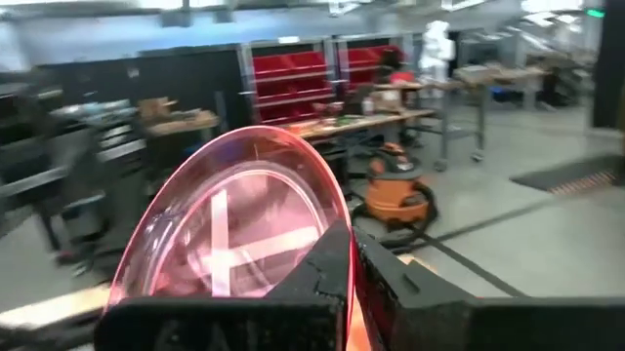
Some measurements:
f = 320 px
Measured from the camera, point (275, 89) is 4.01m away.
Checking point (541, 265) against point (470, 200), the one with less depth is point (541, 265).
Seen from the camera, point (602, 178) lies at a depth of 2.76m.
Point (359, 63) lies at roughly 4.12m from the camera.
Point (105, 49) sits 4.08m from the camera.
